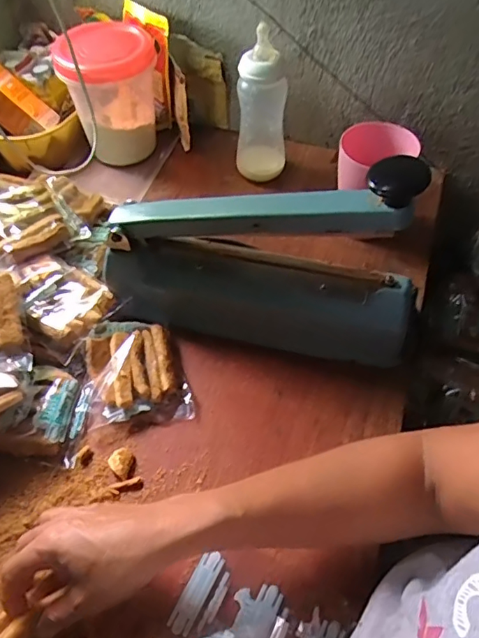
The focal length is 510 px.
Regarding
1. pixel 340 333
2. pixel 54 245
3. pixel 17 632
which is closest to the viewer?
pixel 17 632

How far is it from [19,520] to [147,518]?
5.78 inches

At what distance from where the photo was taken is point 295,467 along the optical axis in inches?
14.30

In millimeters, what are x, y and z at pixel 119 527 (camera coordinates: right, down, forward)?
(-79, 137, 335)

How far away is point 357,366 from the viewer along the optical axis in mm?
502

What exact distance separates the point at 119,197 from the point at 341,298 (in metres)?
0.348

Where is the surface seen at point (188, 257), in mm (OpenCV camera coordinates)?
(-48, -59, 488)

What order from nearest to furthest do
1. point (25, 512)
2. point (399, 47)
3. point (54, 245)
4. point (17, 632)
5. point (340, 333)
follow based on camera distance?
point (17, 632)
point (25, 512)
point (340, 333)
point (54, 245)
point (399, 47)

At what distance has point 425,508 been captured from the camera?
34.9 centimetres

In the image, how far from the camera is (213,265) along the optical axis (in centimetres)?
48.6

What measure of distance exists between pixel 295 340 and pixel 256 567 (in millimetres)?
208

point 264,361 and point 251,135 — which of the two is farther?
point 251,135

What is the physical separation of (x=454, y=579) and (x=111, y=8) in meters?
0.752

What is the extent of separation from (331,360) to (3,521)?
1.060 feet

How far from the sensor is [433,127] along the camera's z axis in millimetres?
654

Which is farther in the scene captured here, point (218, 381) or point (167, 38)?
point (167, 38)

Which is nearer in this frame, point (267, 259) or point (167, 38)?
point (267, 259)

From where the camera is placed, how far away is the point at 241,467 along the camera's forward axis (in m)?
0.448

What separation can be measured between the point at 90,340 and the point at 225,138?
1.292 feet

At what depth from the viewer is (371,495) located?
1.122 feet

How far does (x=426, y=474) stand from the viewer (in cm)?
34.4

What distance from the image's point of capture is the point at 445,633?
0.753ft

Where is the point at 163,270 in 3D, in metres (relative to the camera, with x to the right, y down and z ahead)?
(-0.074, -0.047, 0.496)
